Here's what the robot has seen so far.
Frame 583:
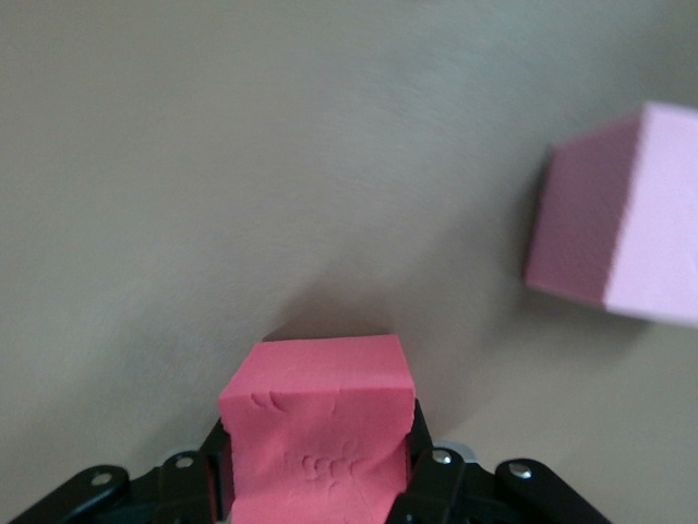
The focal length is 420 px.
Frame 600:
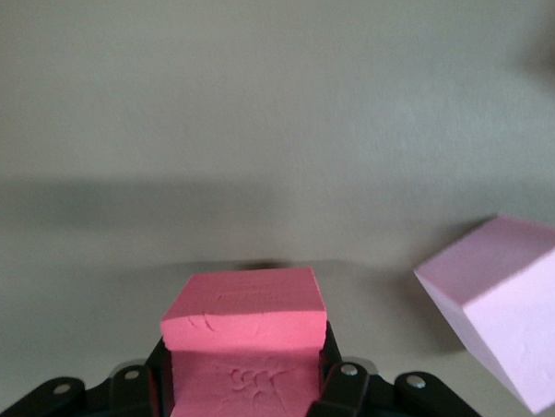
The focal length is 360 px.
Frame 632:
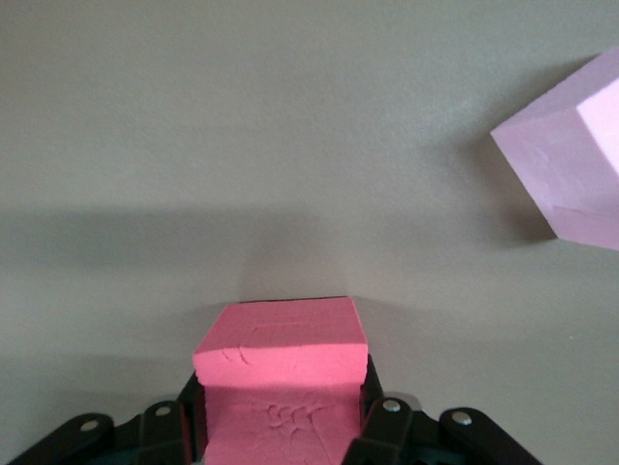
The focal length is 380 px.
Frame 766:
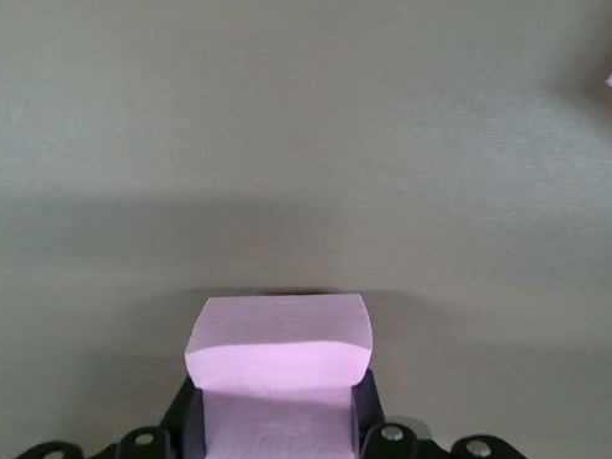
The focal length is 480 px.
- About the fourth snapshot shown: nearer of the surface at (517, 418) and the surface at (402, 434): surface at (402, 434)
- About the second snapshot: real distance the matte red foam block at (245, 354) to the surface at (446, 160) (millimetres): 157
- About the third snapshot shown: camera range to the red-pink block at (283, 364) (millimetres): 127
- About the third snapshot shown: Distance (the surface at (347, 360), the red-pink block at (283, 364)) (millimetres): 22
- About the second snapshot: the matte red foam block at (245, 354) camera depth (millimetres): 129
